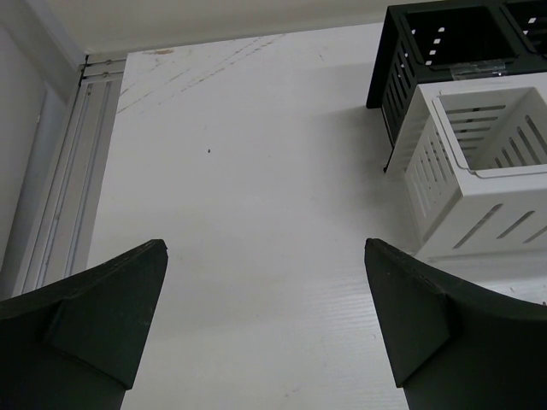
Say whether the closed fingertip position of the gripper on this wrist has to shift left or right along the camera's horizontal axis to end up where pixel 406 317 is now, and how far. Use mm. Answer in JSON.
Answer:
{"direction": "right", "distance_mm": 46}

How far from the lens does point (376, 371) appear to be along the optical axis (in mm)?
283

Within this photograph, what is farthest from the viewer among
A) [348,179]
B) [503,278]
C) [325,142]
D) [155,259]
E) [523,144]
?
[325,142]

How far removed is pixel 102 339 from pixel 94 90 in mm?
513

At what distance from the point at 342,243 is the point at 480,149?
15.9 centimetres

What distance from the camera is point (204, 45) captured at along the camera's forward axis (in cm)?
51.3

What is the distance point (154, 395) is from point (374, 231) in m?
0.26

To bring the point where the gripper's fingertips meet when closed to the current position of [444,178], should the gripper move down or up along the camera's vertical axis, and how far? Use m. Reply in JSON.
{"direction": "up", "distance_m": 0.039}

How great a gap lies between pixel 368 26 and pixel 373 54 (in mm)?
63

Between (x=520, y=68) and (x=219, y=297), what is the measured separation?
32.4cm

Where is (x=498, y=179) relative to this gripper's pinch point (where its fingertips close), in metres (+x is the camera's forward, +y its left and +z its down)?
(0.067, -0.152, -0.036)

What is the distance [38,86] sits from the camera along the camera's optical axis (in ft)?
1.77

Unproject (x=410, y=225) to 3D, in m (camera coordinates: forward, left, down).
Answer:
(0.345, -0.140, 0.017)

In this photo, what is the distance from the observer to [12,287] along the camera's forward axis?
390mm

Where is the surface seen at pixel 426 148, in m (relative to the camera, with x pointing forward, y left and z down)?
(0.283, -0.128, -0.052)

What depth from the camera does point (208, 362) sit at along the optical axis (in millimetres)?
296

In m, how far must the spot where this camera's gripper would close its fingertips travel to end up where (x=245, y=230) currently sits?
0.21

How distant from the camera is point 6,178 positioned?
43.6 cm

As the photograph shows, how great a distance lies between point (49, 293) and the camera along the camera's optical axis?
0.287 ft

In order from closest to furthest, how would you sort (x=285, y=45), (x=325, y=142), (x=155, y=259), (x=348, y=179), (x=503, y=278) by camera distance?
(x=155, y=259), (x=503, y=278), (x=348, y=179), (x=325, y=142), (x=285, y=45)

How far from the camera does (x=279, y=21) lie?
0.53 metres

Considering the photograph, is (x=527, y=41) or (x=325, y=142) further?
(x=325, y=142)

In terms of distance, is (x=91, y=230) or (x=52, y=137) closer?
(x=91, y=230)

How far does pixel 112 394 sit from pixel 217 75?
1.480ft

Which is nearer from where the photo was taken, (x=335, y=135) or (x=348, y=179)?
(x=348, y=179)

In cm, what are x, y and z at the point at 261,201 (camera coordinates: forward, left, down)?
(37.2, 1.6, -1.0)

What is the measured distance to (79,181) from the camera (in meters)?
0.42
